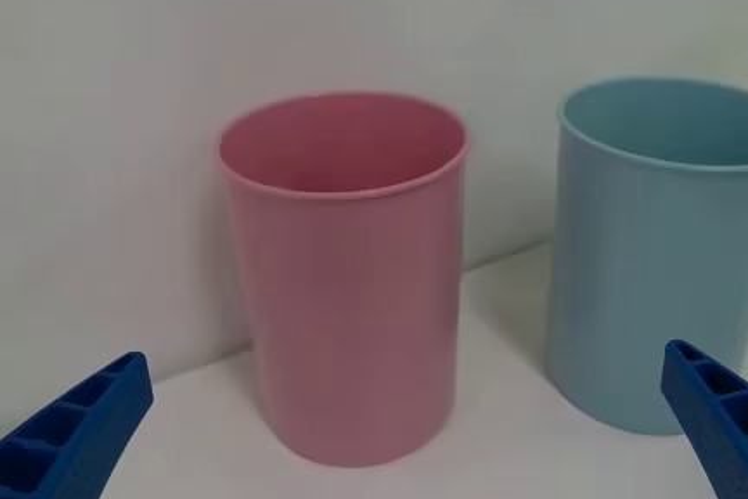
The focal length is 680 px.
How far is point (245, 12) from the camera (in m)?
0.481
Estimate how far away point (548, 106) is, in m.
0.650
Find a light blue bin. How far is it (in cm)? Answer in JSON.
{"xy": [657, 212], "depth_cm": 41.3}
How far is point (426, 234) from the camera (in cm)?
41.7
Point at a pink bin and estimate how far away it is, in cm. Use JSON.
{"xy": [350, 243], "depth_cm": 39.3}
